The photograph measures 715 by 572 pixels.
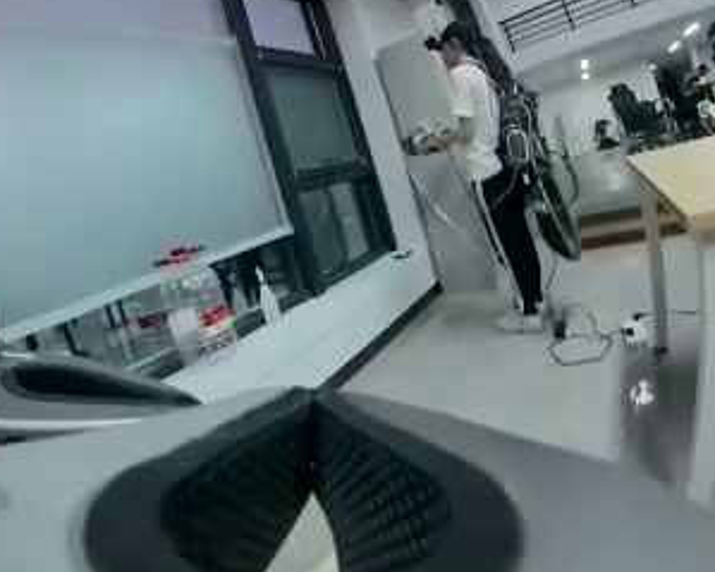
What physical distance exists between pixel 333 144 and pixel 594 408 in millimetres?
2049

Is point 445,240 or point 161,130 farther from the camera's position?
point 445,240

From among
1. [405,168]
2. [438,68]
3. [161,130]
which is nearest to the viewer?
[161,130]

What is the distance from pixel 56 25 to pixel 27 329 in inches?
49.76

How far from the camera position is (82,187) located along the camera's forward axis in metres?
1.147

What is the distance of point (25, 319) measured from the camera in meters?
1.020

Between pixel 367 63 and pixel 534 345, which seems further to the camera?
pixel 367 63

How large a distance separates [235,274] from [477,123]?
138.3 cm

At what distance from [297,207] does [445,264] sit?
112.9cm

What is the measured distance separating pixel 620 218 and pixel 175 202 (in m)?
2.916

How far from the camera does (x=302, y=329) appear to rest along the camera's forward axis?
5.604 ft

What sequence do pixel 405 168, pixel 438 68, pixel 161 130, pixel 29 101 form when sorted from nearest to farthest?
pixel 29 101 < pixel 161 130 < pixel 438 68 < pixel 405 168

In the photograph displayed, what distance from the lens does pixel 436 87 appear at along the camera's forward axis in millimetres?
2015

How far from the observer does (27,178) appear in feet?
3.192

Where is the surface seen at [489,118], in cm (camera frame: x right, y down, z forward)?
(59.9, -71.7, 145.1)

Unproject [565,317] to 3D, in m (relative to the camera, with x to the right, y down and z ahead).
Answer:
(1.036, 0.181, 1.727)

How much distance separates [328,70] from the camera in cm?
222.8

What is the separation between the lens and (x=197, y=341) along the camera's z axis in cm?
131.4

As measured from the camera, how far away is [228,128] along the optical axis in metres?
1.686

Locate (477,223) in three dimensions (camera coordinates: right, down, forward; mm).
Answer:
(761, -376, 2230)

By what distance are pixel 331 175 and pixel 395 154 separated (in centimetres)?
51.2

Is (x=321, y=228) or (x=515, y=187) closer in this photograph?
(x=515, y=187)

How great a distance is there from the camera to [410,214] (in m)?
2.517
